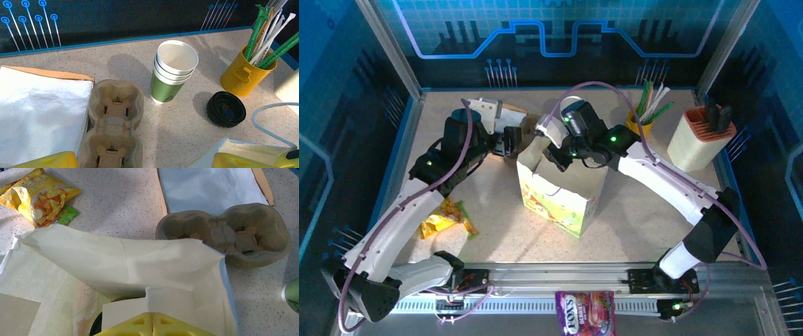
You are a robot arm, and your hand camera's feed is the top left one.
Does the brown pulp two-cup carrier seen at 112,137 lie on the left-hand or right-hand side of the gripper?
left
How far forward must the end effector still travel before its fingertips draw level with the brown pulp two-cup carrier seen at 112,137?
20.0cm
